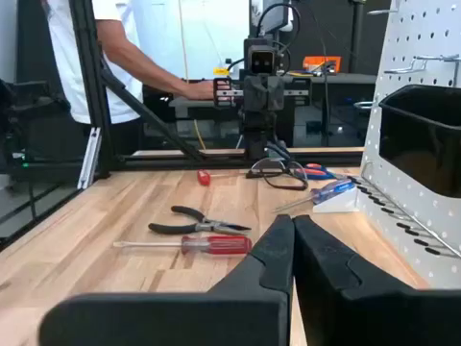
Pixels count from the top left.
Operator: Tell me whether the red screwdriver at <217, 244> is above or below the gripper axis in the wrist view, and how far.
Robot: About 183 millimetres down.
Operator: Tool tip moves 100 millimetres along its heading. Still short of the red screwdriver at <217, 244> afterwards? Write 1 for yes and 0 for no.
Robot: 1
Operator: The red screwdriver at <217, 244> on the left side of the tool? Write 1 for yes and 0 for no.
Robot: 1
